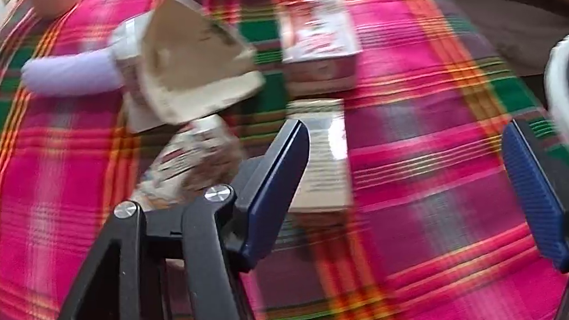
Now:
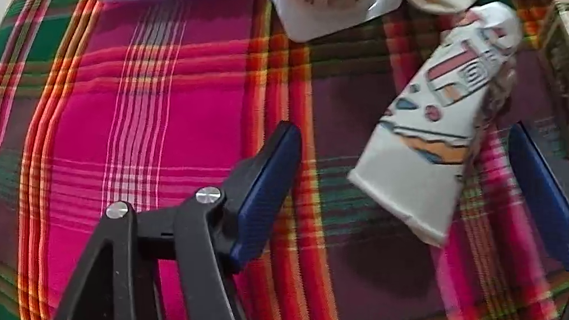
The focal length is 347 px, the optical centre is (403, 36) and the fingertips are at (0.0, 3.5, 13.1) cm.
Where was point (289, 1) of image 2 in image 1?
[130, 105]
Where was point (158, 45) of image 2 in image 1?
[62, 128]
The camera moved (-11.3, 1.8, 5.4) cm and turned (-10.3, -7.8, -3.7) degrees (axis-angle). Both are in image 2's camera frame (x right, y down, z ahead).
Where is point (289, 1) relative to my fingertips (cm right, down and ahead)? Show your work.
Match in image 1: (130, 105)
Lens distortion: too large to triangulate
Depth by eye ≈ 16.2 cm
Right of the camera ≈ -5.6 cm
Down from the camera ≈ -1.7 cm
From the fingertips = (right, down, depth) - fingertips = (-5.6, -1.7, 16.2) - (0.0, 3.5, 13.1) = (-5.6, -5.2, 3.1) cm
Between the fingers? no
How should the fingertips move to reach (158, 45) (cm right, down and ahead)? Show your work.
Match in image 1: (62, 128)
Lens distortion: too large to triangulate
Depth by eye ≈ 14.5 cm
Right of the camera ≈ -12.6 cm
Down from the camera ≈ 0.4 cm
From the fingertips = (right, down, depth) - fingertips = (-12.6, 0.4, 14.5) - (0.0, 3.5, 13.1) = (-12.6, -3.1, 1.4) cm
Between the fingers? no
